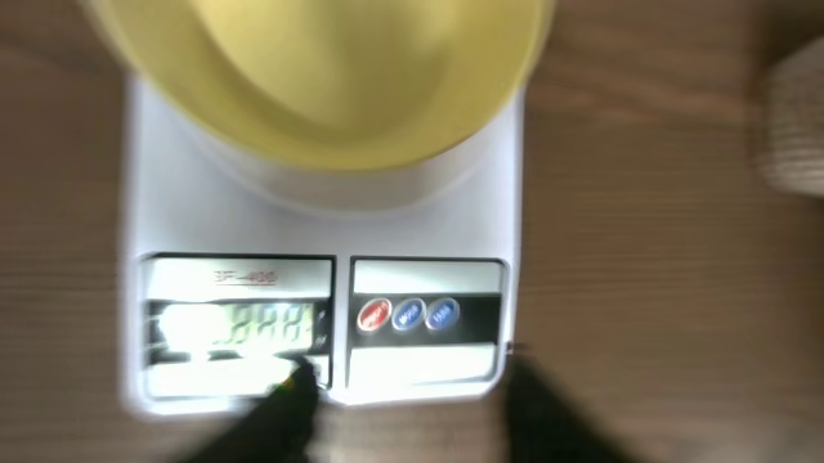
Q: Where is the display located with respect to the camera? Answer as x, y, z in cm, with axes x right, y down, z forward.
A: [-6.2, 3.7, 15.9]
